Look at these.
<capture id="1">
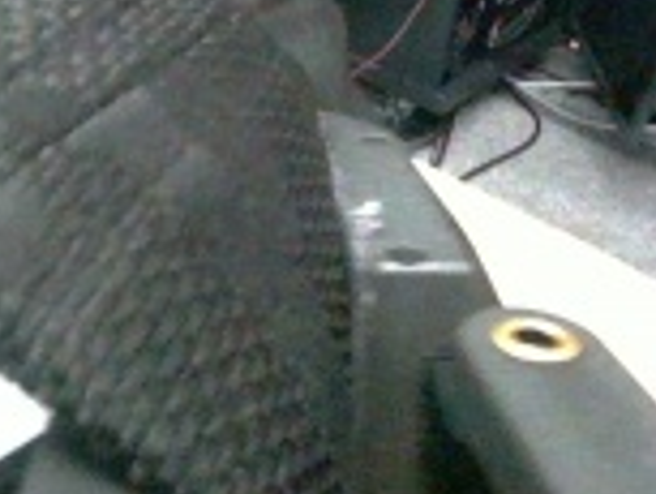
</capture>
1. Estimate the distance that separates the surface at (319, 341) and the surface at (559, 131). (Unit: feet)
6.6 ft
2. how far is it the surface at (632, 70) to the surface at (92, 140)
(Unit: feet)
6.1 ft
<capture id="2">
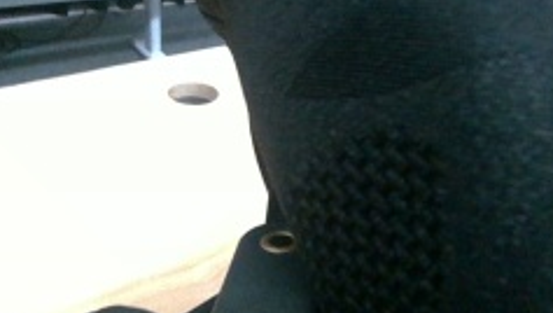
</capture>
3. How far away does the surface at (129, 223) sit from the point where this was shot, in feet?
1.1 ft
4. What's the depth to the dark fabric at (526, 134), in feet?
0.2 ft
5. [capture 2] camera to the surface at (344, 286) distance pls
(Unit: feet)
0.2 ft
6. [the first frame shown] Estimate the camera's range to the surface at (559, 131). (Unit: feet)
6.7 ft
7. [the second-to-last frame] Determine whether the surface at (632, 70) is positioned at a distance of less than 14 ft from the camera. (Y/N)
Y
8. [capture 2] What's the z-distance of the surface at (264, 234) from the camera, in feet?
0.3 ft
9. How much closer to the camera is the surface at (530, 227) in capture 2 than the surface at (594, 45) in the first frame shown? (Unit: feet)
6.6 ft
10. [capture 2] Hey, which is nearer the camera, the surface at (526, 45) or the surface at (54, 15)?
the surface at (526, 45)
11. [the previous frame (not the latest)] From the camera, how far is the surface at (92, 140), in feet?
0.2 ft
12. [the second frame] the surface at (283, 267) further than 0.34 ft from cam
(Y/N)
N
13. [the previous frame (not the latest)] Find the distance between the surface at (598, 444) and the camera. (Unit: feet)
0.2 ft
